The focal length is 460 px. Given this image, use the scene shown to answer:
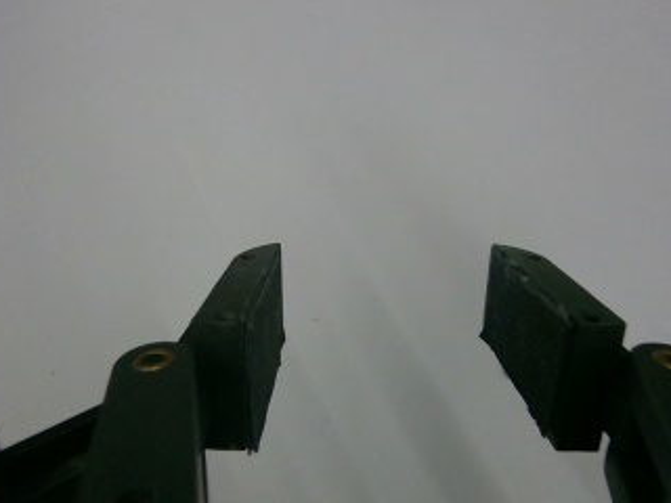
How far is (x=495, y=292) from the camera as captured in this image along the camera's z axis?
0.314ft

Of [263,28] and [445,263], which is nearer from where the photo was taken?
[445,263]

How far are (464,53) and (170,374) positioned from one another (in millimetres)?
258

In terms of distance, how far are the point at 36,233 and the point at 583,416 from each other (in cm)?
24.2

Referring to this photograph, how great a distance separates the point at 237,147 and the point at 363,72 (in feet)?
0.277

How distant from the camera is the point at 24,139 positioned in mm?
245

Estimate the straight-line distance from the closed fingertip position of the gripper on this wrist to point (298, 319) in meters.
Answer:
0.100

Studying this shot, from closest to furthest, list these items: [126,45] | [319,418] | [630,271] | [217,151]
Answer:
[319,418]
[630,271]
[217,151]
[126,45]

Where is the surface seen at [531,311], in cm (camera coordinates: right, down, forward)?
(3.6, 1.1, 8.2)

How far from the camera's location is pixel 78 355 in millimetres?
201

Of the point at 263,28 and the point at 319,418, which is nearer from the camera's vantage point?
the point at 319,418

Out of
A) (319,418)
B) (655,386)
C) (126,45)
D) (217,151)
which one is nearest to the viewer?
(655,386)

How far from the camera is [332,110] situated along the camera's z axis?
0.817 ft

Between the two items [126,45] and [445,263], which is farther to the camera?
[126,45]

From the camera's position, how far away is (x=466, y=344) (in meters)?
0.200

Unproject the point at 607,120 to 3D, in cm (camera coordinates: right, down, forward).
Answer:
(14.9, -7.2, 24.4)

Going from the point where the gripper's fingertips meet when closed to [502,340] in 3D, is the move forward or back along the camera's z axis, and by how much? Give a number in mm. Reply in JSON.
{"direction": "back", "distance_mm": 20}

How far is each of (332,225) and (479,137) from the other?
93 millimetres

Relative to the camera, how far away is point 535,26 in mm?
270

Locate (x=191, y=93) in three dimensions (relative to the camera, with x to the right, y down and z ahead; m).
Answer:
(-0.080, -0.088, 0.255)

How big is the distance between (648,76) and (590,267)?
0.131 meters

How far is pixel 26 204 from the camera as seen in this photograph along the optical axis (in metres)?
0.230

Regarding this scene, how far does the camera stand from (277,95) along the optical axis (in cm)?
25.3

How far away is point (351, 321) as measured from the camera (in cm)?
20.5

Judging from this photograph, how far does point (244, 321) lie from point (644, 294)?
0.679ft

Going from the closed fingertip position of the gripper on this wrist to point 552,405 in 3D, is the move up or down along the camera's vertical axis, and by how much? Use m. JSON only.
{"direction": "down", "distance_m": 0.019}

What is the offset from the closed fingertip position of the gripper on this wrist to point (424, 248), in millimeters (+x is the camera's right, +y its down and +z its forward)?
(31, -8, 105)
